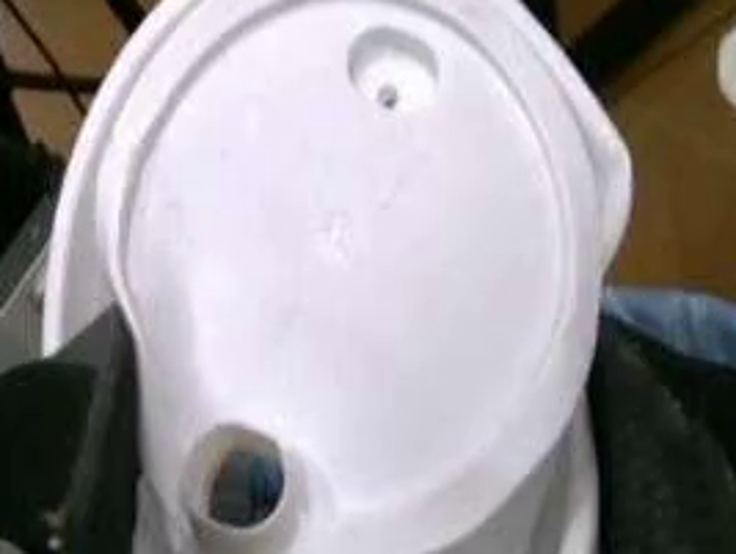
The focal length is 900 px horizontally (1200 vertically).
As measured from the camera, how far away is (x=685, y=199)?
4.448 ft

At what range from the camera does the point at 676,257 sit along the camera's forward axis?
1297 mm

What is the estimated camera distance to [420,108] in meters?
0.137

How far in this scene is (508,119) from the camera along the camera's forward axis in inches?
5.24

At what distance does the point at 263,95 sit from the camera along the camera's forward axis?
13.9 centimetres

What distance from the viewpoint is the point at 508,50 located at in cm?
14.1

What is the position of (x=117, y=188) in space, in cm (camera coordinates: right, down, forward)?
(-3.7, -1.0, 13.0)

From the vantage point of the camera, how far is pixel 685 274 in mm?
1268

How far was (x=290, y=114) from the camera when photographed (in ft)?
0.450

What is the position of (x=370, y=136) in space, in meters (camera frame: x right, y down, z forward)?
(0.000, -0.015, 0.133)

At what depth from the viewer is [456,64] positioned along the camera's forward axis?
139 mm
